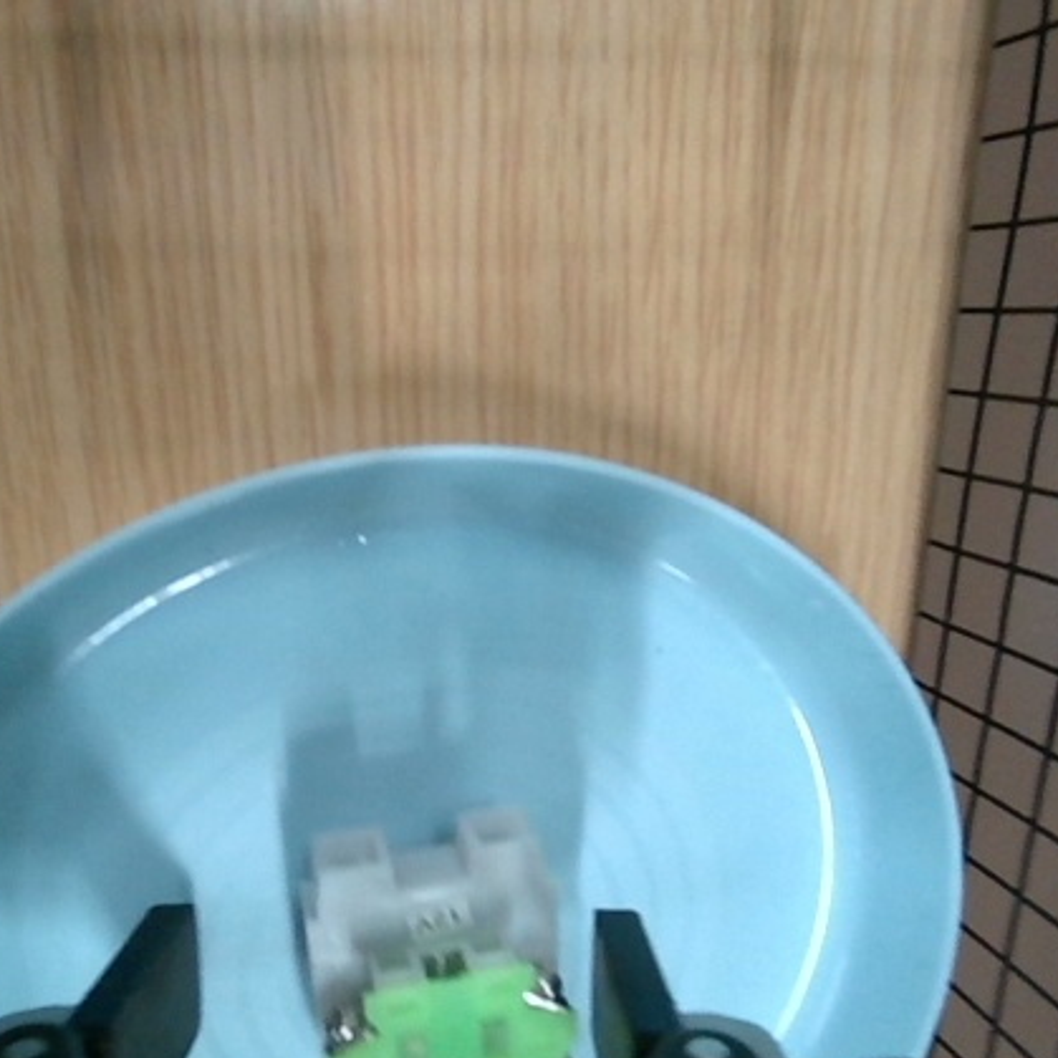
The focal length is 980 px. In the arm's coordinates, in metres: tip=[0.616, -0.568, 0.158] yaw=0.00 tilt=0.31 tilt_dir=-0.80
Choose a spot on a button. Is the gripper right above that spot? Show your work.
Button: at (433, 1013)
Where the gripper would land: (393, 986)
Offset right in the image ~ 0.003 m
Offset up in the image ~ 0.009 m, ignoring height (the point only appears below the landing spot because of the viewpoint)
Image right, in the arm's axes = (cos(yaw), sin(yaw)) = (cos(0.00), sin(0.00)) = (1.000, 0.000)
Image up, in the arm's axes = (-sin(yaw), cos(yaw)) = (0.000, 1.000)
Move = offset right * image right + offset up * image up = 0.003 * (1.000, 0.000) + 0.009 * (0.000, 1.000) = (0.003, 0.009) m
New position = tip + move = (0.616, -0.568) + (0.003, 0.009) = (0.619, -0.559) m
Length of the move = sqrt(0.003**2 + 0.009**2) = 0.009 m
Lined up (within 0.02 m)? 0.009 < 0.02, so yes
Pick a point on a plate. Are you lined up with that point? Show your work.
Plate: at (776, 758)
Where the gripper would land: (393, 986)
Offset right in the image ~ 0.067 m
Offset up in the image ~ 0.034 m
Image right, in the arm's axes = (cos(yaw), sin(yaw)) = (cos(0.00), sin(0.00)) = (1.000, 0.000)
Image up, in the arm's axes = (-sin(yaw), cos(yaw)) = (0.000, 1.000)
Move = offset right * image right + offset up * image up = 0.067 * (1.000, 0.000) + 0.034 * (0.000, 1.000) = (0.067, 0.034) m
New position = tip + move = (0.616, -0.568) + (0.067, 0.034) = (0.683, -0.534) m
Length of the move = sqrt(0.067**2 + 0.034**2) = 0.075 m
Lined up (within 0.02 m)? 0.075 >= 0.02, so no
